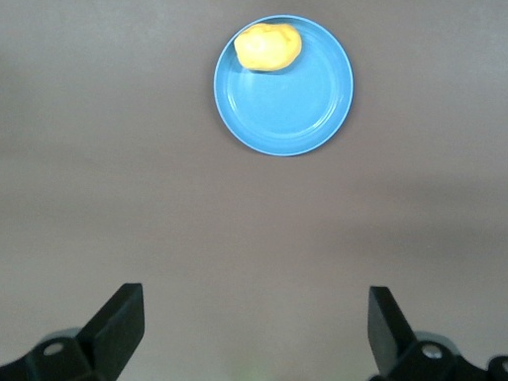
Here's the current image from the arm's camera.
If we only count the gripper's forward direction, how far is the plate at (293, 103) from the fingertips? Report lengths in millimeters.
414 millimeters
I need to center on the plate. Shift left or right?
right
